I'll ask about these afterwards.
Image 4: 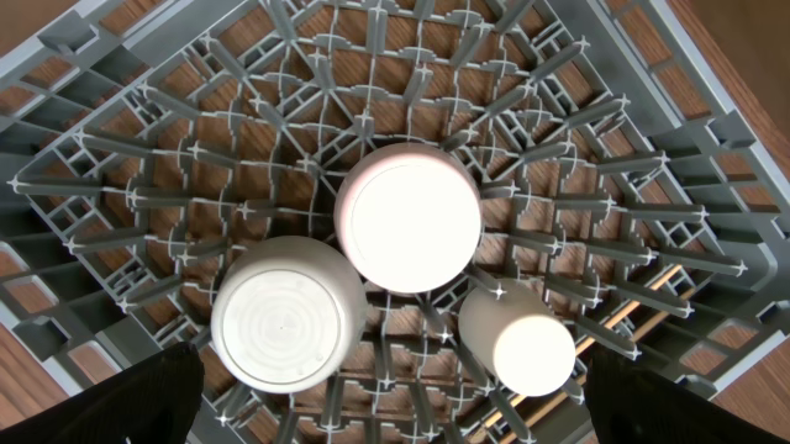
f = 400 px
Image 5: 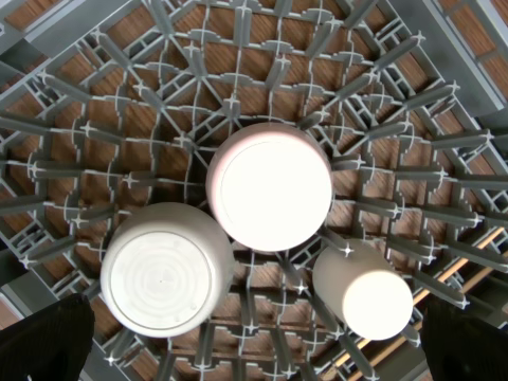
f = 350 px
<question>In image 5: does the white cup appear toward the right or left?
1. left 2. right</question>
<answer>2</answer>
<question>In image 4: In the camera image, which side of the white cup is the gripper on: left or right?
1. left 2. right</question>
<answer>1</answer>
